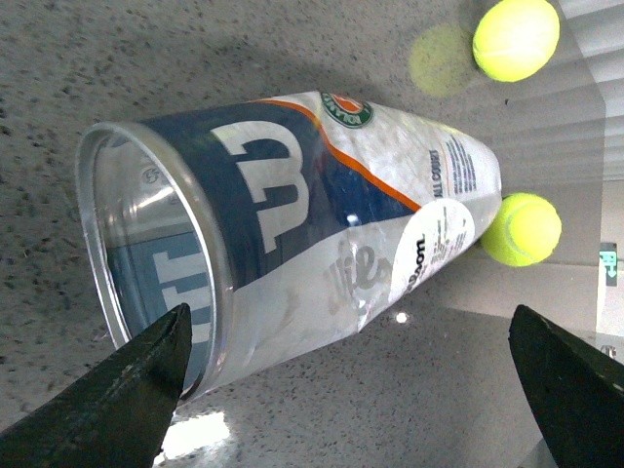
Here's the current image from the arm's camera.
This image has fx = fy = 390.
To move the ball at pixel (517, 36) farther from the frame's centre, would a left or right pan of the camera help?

left

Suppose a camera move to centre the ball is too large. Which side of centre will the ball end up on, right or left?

left

